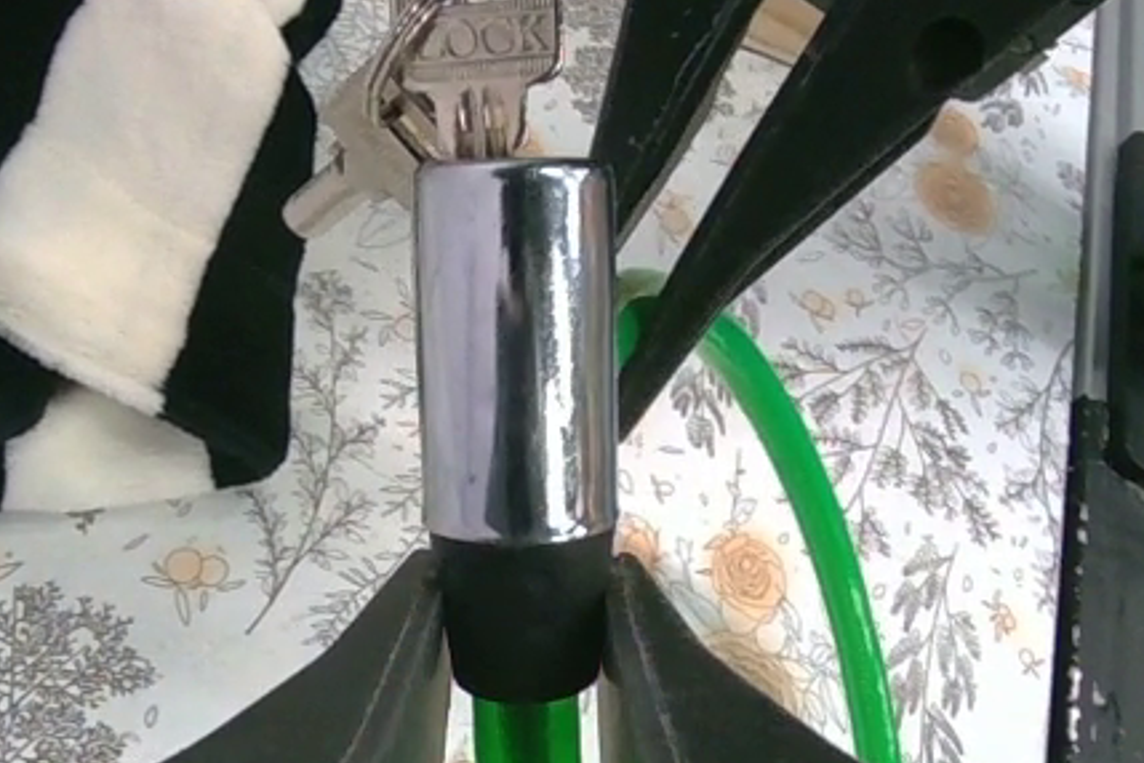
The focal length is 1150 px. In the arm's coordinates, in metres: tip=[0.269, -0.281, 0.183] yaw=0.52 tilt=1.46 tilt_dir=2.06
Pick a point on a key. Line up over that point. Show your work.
Key: pixel (486, 52)
Going straight down, the gripper lands at: (527, 569)
Gap right in the picture ≈ -0.020 m
Gap up in the picture ≈ 0.037 m
Picture right, in the arm's axes = (cos(yaw), sin(yaw)) = (cos(0.52), sin(0.52)) = (0.868, 0.497)
Picture up, in the arm's axes = (-sin(yaw), cos(yaw)) = (-0.497, 0.868)
Move = gap right * picture right + gap up * picture up = -0.020 * (0.868, 0.497) + 0.037 * (-0.497, 0.868) = (-0.036, 0.022) m
Goal = tip + move = (0.269, -0.281) + (-0.036, 0.022) = (0.233, -0.259) m
Length of the move = sqrt((-0.036)^2 + 0.022^2) = 0.042 m
Lined up before the move (within 0.02 m)? 0.042 >= 0.02, so no
